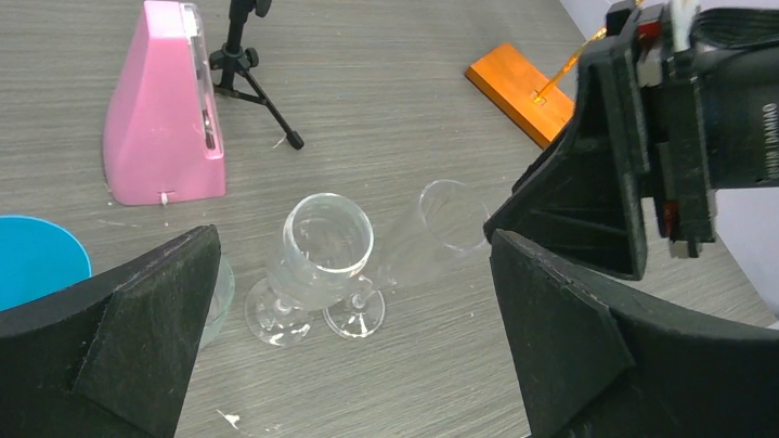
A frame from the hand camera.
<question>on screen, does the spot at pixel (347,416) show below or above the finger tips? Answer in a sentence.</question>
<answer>The spot at pixel (347,416) appears below the finger tips in the frame.</answer>
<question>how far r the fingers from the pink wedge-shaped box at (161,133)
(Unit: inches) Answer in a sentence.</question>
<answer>Distance from the claw tips to the pink wedge-shaped box at (161,133) is estimated at 11.6 in.</answer>
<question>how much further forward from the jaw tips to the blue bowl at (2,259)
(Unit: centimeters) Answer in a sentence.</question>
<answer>The remaining forward travel before the fingers are even with the blue bowl at (2,259) is 6.2 cm.</answer>
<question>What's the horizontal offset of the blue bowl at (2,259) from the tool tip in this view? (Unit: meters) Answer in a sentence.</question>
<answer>For the fingers to line up with the blue bowl at (2,259), the hand should shift 0.214 m left.</answer>
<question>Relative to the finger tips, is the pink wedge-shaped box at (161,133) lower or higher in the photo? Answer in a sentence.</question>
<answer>In the photo, the pink wedge-shaped box at (161,133) appears higher than the finger tips.</answer>
